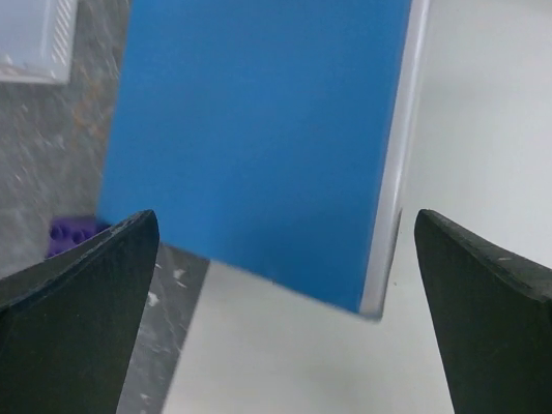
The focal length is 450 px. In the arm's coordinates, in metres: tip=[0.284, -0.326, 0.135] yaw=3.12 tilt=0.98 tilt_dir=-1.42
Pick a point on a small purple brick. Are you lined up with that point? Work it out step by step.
Small purple brick: at (73, 230)
Spot straight below the gripper: (330, 214)
Offset right in the image ≈ -0.154 m
Offset up in the image ≈ -0.009 m
Image right, in the arm's axes = (cos(yaw), sin(yaw)) = (cos(3.12), sin(3.12)) = (-1.000, 0.022)
Image up, in the arm's axes = (-sin(yaw), cos(yaw)) = (-0.022, -1.000)
Move = offset right * image right + offset up * image up = -0.154 * (-1.000, 0.022) + (-0.009) * (-0.022, -1.000) = (0.154, 0.006) m
Goal = tip + move = (0.284, -0.326) + (0.154, 0.006) = (0.438, -0.320) m
Length of the move = sqrt(0.154^2 + 0.006^2) = 0.154 m
Lined up (within 0.02 m)? 0.154 >= 0.02, so no
